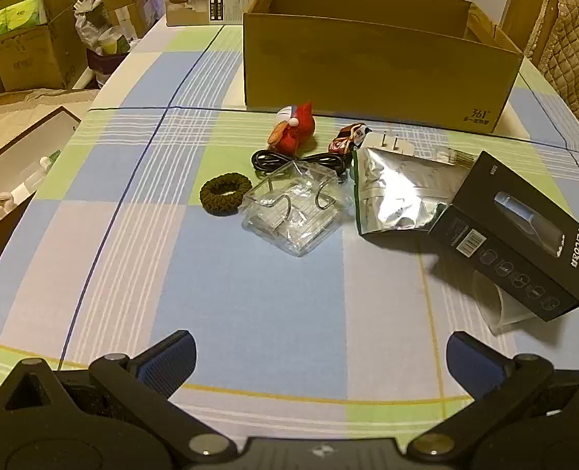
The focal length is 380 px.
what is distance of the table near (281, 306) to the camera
29.7 cm
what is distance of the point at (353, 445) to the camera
5.9 cm
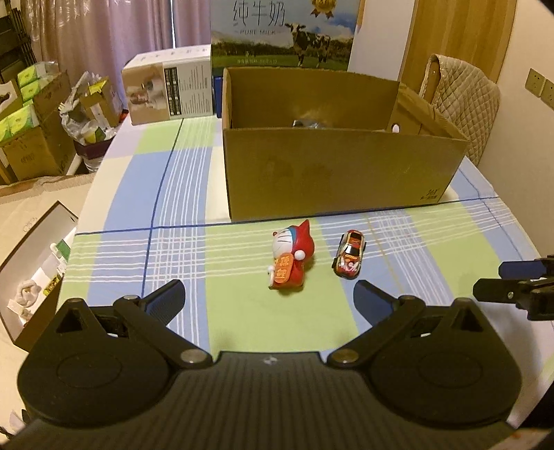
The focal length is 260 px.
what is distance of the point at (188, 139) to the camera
44.5 cm
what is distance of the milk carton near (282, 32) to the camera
38.1 cm
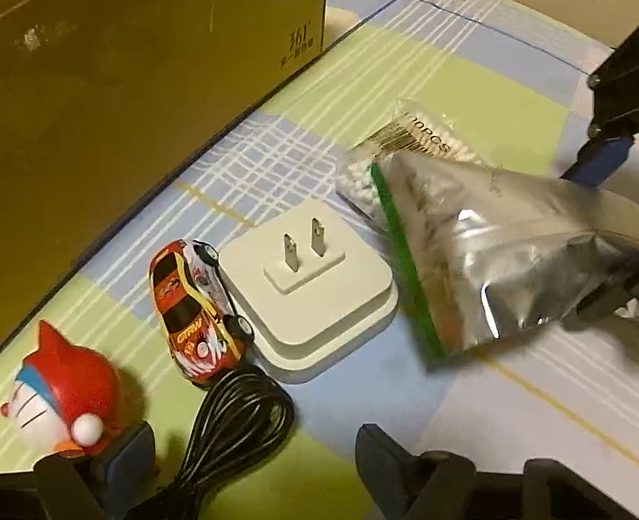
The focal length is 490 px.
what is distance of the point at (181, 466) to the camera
15.7 cm
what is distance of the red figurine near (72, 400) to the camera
14.1 cm
